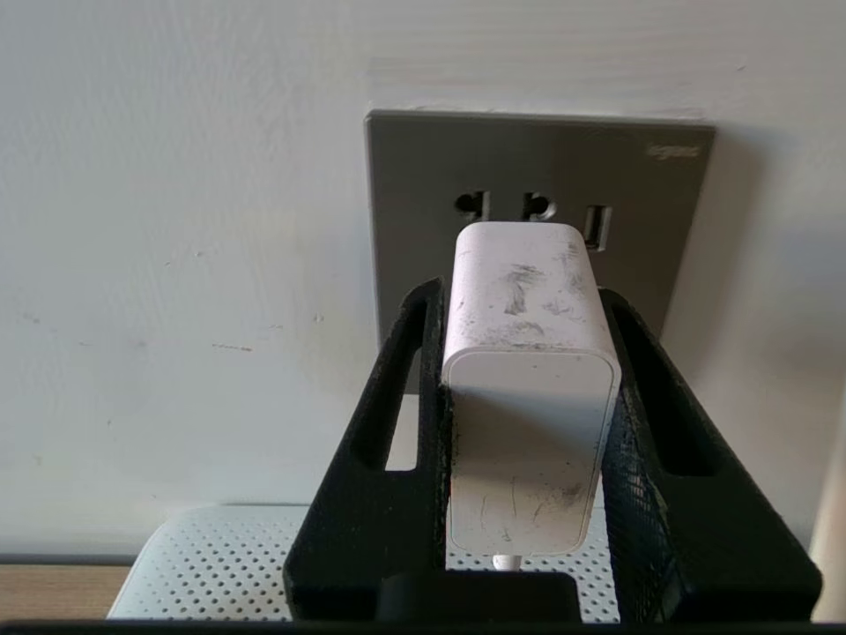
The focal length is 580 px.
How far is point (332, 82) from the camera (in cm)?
14.6
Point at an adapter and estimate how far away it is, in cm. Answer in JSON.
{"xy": [530, 380], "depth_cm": 9.4}
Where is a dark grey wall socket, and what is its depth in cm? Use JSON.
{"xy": [430, 177], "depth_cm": 15.0}
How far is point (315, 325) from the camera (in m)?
0.183
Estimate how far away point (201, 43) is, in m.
0.141
